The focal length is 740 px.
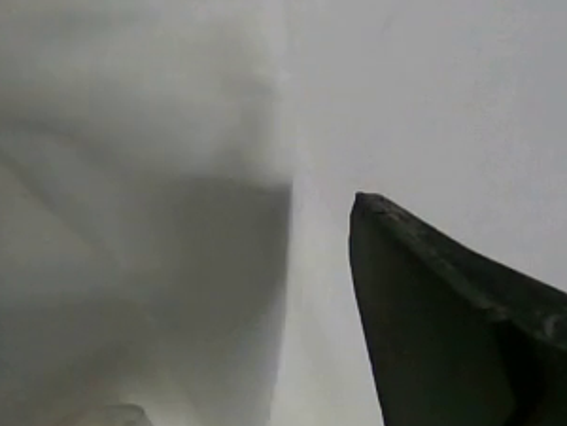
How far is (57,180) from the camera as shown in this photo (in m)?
0.159

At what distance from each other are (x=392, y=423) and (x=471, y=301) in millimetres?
42

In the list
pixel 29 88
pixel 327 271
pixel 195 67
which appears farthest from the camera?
pixel 327 271

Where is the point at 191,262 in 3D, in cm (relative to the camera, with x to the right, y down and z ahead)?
(-2.4, 1.2, 19.1)

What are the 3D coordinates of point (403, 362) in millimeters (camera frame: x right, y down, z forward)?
(18, 23, 122)

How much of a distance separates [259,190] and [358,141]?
0.036 meters

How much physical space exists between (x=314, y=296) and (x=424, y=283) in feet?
0.377

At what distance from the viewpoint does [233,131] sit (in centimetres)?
18.7

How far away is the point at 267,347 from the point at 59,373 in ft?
0.215

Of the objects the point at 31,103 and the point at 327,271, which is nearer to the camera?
the point at 31,103

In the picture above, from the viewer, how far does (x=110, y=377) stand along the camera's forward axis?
7.19 inches

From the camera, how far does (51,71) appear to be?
150 millimetres

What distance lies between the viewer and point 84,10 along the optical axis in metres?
0.151

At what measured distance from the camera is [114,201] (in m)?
0.170

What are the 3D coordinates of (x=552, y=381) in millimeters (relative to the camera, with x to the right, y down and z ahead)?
(25, 15, 77)

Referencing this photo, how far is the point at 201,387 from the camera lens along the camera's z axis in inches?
8.13

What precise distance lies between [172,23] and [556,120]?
0.541 feet

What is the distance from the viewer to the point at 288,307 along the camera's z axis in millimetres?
219

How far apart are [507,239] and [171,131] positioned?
152mm

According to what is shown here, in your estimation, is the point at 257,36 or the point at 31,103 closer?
the point at 31,103

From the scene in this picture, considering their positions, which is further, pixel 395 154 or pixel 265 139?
pixel 395 154

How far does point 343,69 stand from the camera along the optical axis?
0.670 ft

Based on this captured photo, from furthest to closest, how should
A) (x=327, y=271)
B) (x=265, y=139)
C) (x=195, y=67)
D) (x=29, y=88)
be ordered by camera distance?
(x=327, y=271)
(x=265, y=139)
(x=195, y=67)
(x=29, y=88)
